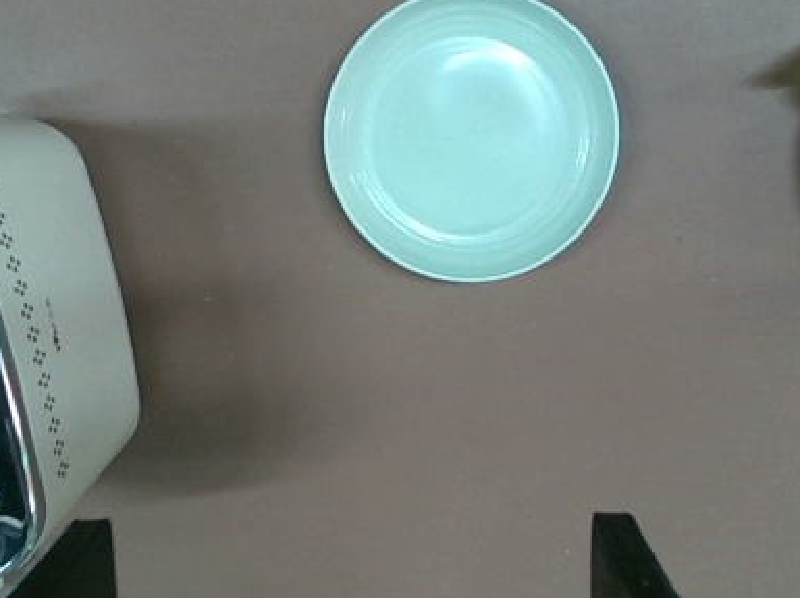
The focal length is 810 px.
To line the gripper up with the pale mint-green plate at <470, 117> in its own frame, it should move 52 mm to the right and 105 mm up.
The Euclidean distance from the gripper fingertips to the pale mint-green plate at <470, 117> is 422 mm.
